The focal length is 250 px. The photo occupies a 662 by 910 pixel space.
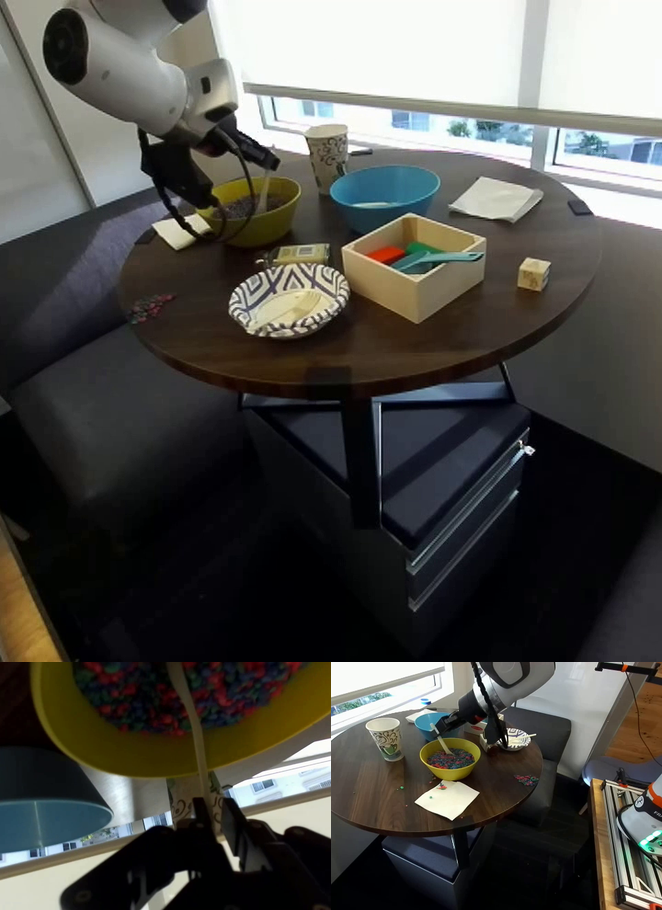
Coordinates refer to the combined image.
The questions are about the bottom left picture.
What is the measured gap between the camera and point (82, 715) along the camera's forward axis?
0.470ft

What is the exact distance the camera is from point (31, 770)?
0.667 ft

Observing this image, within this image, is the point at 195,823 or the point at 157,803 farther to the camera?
the point at 157,803

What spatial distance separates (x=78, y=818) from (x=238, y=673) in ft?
0.809

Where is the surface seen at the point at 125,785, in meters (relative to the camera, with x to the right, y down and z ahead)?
(-0.059, 0.000, 0.379)

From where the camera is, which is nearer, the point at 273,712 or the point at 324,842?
the point at 324,842

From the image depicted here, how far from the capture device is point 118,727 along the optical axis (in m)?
0.174

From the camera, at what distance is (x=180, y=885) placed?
883 millimetres

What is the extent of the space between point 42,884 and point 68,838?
0.682m

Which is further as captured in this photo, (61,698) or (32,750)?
(32,750)

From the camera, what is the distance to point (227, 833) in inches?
5.93

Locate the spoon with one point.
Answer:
(198, 738)

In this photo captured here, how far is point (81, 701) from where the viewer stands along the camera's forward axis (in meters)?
0.141

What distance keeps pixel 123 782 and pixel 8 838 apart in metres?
0.155

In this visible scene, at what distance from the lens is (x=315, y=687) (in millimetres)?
157

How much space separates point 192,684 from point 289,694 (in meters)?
0.073

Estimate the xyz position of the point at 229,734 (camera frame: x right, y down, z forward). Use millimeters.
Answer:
(50, -41, 200)

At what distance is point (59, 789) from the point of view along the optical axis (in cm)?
20.1
